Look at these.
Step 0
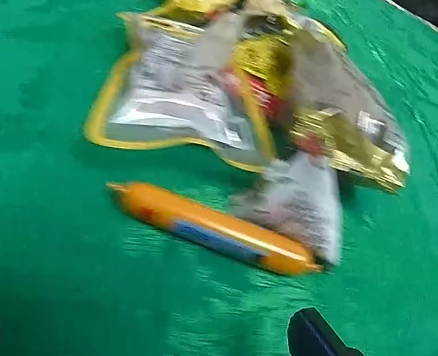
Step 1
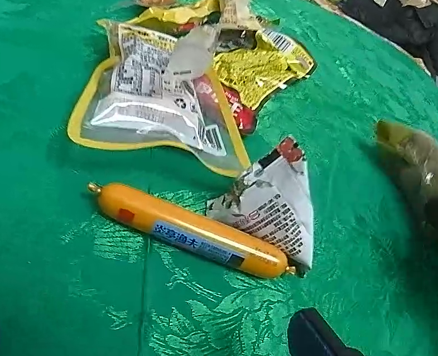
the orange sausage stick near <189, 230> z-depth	14.7 cm.
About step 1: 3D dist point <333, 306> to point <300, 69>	22.4 cm.
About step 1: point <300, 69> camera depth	31.5 cm.
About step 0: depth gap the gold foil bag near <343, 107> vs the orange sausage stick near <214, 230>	2.4 cm.
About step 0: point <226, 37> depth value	19.4 cm.
